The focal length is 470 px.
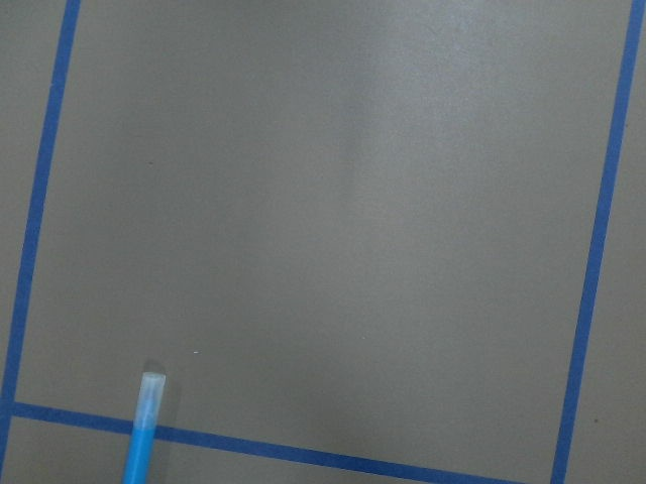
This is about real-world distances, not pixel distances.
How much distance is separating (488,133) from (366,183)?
94 millimetres

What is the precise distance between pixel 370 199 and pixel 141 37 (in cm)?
19.9

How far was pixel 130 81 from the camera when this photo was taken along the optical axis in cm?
33.0

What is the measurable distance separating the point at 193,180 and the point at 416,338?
0.635 feet

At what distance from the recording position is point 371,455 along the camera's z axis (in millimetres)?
329

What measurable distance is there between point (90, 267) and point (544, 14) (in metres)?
0.371

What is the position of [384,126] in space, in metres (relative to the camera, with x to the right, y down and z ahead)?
(0.044, -0.081, 0.332)

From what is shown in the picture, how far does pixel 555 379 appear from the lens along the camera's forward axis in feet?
1.088

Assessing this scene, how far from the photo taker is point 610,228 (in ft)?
1.095

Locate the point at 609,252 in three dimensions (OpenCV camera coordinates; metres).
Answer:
(0.205, 0.009, 0.333)

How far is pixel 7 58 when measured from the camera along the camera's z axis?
32.9 cm

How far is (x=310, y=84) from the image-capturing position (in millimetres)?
332

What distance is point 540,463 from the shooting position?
33.1 cm

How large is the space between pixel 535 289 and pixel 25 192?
1.208 ft

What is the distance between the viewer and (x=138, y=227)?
0.329m

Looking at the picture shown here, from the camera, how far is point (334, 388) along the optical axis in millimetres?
329

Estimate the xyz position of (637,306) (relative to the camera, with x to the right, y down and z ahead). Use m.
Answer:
(0.226, 0.047, 0.333)

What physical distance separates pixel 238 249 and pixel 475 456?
0.223 meters
